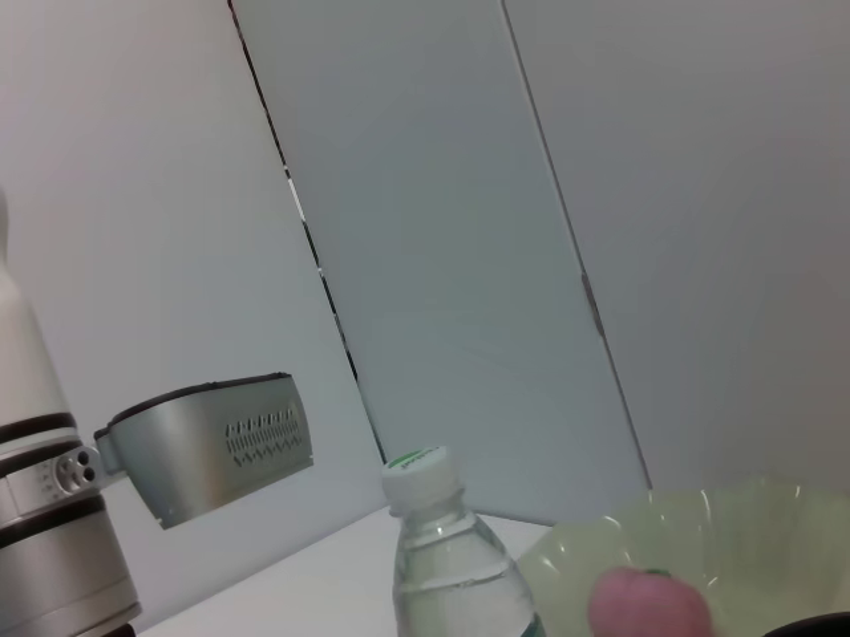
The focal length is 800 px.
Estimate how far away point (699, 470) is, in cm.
55.6
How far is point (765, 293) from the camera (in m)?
0.47
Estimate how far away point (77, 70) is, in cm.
80.3
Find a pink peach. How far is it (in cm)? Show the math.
Position in the image: (647, 607)
Edges: (589, 602), (705, 602)
Span in the image = 705 - 589 = 116 px
Physical span ≈ 6.4 cm
Distance from the camera = focal length · physical span / span in the image = 800 · 6.4 / 116 = 44.1 cm
